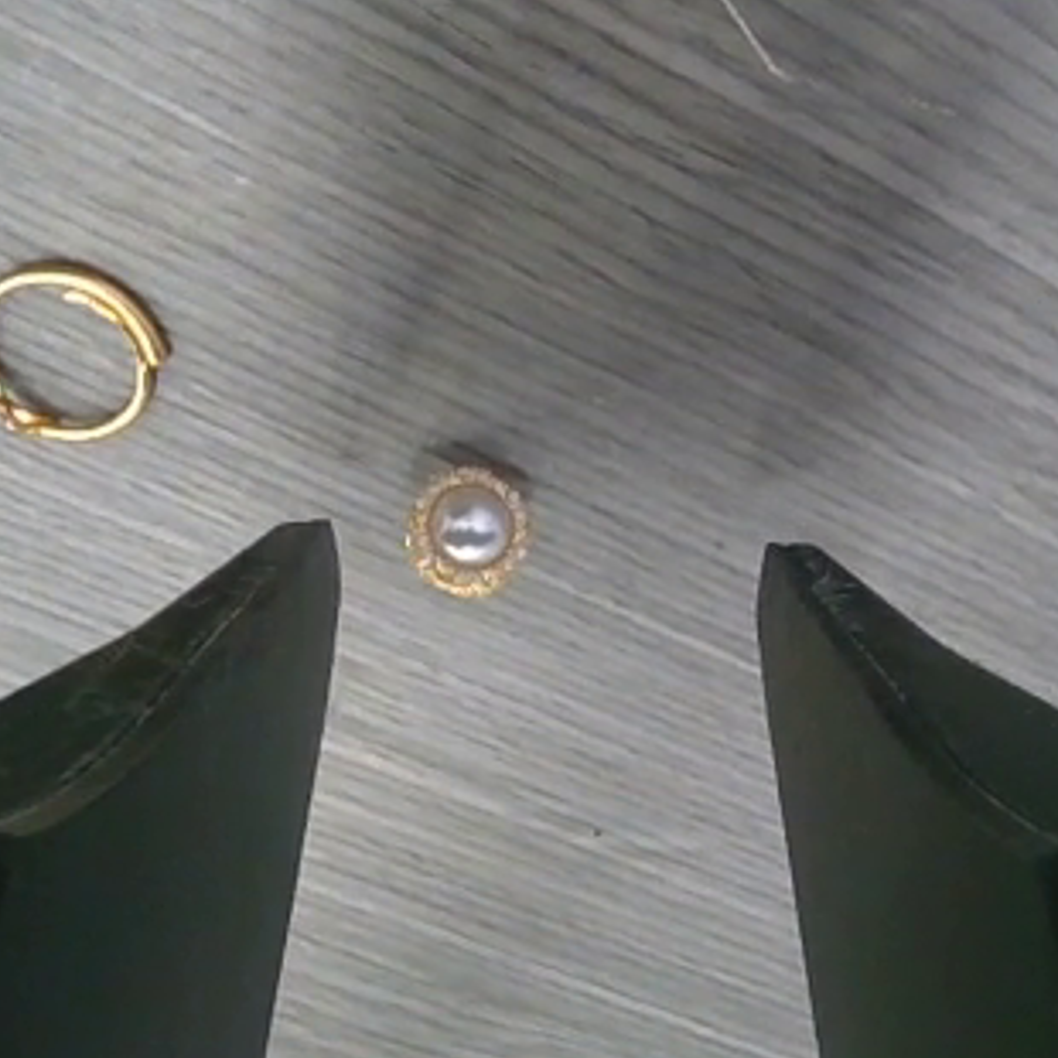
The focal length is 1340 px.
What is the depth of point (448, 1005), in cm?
21.3
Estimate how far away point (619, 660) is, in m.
0.18
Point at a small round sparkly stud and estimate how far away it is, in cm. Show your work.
Location: (472, 513)
Endpoints: (411, 530), (527, 530)
Span in pixels = 527 - 411 = 116 px
Real span ≈ 1.4 cm
Distance from the camera = focal length · real span / span in pixels = 1340 · 1.4 / 116 = 16.2 cm
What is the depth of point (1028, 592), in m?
0.17
